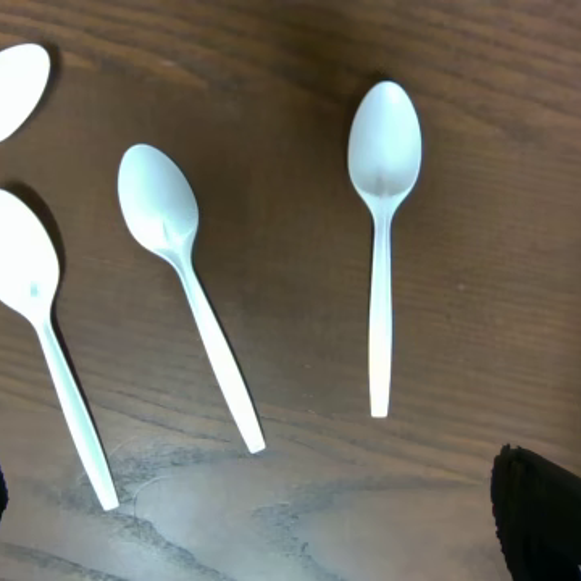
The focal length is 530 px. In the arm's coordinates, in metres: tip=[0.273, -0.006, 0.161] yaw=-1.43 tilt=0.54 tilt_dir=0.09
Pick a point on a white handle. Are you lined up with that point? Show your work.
White handle: at (73, 405)
Where the gripper would land: (230, 385)
Gap right in the image ≈ -0.079 m
Gap up in the image ≈ -0.011 m
Image right, in the arm's axes = (cos(yaw), sin(yaw)) = (cos(-1.43), sin(-1.43)) = (0.140, -0.990)
Image up, in the arm's axes = (-sin(yaw), cos(yaw)) = (0.990, 0.140)
Move = gap right · image right + gap up · image up = -0.079 · (0.140, -0.990) + (-0.011) · (0.990, 0.140) = (-0.022, 0.077) m
Target = tip + move = (0.273, -0.006) + (-0.022, 0.077) = (0.251, 0.071) m
Length of the move = √((-0.022)² + 0.077²) = 0.080 m
Lined up (within 0.02 m)? 0.080 ≥ 0.02, so no
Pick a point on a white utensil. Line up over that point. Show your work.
White utensil: at (2, 89)
Where the gripper would land: (230, 385)
Gap right in the image ≈ -0.117 m
Gap up in the image ≈ 0.149 m
Image right, in the arm's axes = (cos(yaw), sin(yaw)) = (cos(-1.43), sin(-1.43)) = (0.140, -0.990)
Image up, in the arm's axes = (-sin(yaw), cos(yaw)) = (0.990, 0.140)
Move = gap right · image right + gap up · image up = -0.117 · (0.140, -0.990) + 0.149 · (0.990, 0.140) = (0.131, 0.137) m
Target = tip + move = (0.273, -0.006) + (0.131, 0.137) = (0.404, 0.131) m
Length of the move = √(0.131² + 0.137²) = 0.190 m
Lined up before moving (within 0.02 m)? 0.190 ≥ 0.02, so no
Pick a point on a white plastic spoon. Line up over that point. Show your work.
White plastic spoon: at (386, 139)
Where the gripper would land: (230, 385)
Gap right in the image ≈ 0.077 m
Gap up in the image ≈ 0.124 m
Image right, in the arm's axes = (cos(yaw), sin(yaw)) = (cos(-1.43), sin(-1.43)) = (0.140, -0.990)
Image up, in the arm's axes = (-sin(yaw), cos(yaw)) = (0.990, 0.140)
Move = gap right · image right + gap up · image up = 0.077 · (0.140, -0.990) + 0.124 · (0.990, 0.140) = (0.134, -0.059) m
Target = tip + move = (0.273, -0.006) + (0.134, -0.059) = (0.407, -0.065) m
Length of the move = √(0.134² + (-0.059)²) = 0.146 m
Lined up before moving (within 0.02 m)? 0.146 ≥ 0.02, so no
